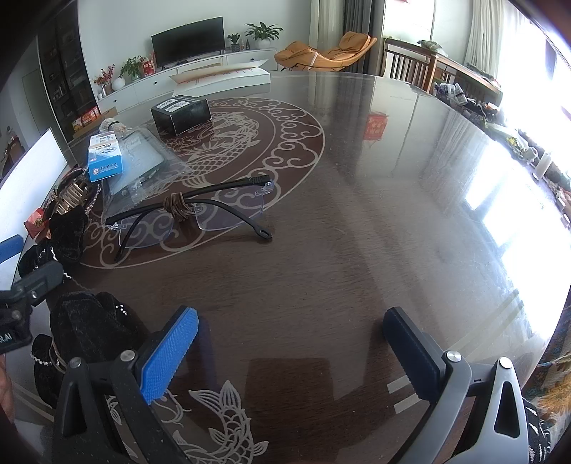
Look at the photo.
camera depth of the spot at pixel [247, 105] ... 11.5 inches
camera depth of the spot at pixel [348, 170] ... 7.5 inches
camera depth of the spot at pixel [407, 378] ... 3.7 inches
camera depth of the spot at pixel [173, 207] ... 5.2 inches
camera depth of the spot at pixel [234, 145] ... 8.5 inches
camera depth of the spot at pixel [360, 208] ... 6.4 inches
